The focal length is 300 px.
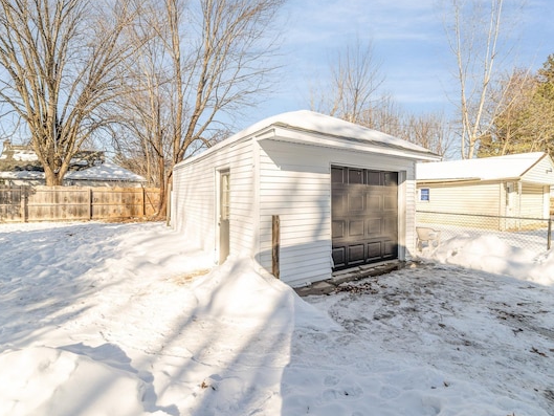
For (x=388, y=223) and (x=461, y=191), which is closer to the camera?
(x=388, y=223)

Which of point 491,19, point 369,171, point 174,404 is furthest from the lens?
point 491,19

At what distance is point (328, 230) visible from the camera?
18.9 feet

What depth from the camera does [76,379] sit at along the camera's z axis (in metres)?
2.04

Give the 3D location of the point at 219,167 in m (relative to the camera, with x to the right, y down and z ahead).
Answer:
(-1.26, -0.90, 6.67)

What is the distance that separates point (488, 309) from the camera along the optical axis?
4324 millimetres

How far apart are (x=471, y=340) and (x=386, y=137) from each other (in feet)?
14.2

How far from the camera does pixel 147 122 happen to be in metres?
15.4

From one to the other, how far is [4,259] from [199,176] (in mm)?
4706

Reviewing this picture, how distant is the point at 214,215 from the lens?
7.09 meters

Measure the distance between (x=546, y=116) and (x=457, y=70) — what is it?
880 centimetres

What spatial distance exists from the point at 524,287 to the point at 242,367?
551 centimetres

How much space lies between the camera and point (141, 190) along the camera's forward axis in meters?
16.9

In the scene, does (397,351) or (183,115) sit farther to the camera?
(183,115)

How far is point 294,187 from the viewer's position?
211 inches

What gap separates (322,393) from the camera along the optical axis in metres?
2.39

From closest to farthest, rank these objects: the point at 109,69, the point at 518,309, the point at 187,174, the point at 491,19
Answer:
the point at 518,309
the point at 187,174
the point at 109,69
the point at 491,19

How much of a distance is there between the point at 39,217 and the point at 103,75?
7471 mm

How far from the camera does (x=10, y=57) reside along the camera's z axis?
13.7 meters

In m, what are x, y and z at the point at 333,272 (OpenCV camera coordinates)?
(1.16, 1.32, 6.00)

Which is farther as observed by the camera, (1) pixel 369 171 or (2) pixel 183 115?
(2) pixel 183 115

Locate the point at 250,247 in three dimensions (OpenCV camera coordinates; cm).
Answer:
(-44, 69, 515)

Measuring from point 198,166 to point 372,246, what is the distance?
5.12 metres
